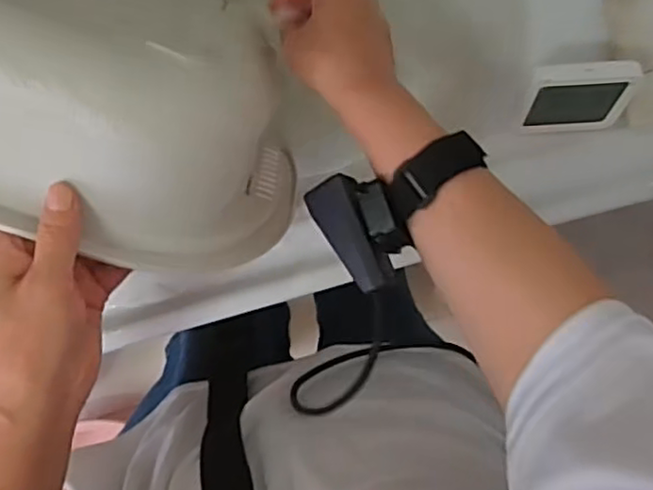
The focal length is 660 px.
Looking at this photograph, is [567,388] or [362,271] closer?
[567,388]

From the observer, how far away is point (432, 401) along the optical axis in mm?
453

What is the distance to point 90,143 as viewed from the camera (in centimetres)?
35.1

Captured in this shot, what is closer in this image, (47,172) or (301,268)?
(47,172)

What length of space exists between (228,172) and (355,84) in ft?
0.307

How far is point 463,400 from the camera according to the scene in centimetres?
45.6

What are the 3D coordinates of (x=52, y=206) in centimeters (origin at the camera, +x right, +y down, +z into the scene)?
(-14.7, -2.1, 36.4)

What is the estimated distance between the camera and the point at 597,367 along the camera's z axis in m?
0.286

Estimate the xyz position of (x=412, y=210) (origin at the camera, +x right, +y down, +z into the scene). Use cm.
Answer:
(4.8, -1.9, 35.7)

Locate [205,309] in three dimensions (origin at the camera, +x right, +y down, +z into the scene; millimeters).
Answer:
(-84, 45, 472)

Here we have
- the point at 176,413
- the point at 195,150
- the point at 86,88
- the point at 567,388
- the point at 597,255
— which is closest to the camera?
the point at 567,388

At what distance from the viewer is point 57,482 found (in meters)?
0.366

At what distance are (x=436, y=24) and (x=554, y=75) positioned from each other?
15.4 centimetres

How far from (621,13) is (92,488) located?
19.25 inches

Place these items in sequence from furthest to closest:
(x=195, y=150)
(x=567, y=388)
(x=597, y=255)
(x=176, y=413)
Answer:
(x=597, y=255)
(x=176, y=413)
(x=195, y=150)
(x=567, y=388)

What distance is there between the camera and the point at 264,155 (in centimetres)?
50.4

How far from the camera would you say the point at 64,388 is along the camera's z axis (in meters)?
0.354

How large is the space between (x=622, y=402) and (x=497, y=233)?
0.101 m

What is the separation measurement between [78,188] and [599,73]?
0.333m

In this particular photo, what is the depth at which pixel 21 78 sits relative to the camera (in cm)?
33.4

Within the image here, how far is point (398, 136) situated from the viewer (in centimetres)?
37.0

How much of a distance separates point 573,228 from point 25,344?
0.790m

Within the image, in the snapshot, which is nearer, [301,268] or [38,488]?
[38,488]
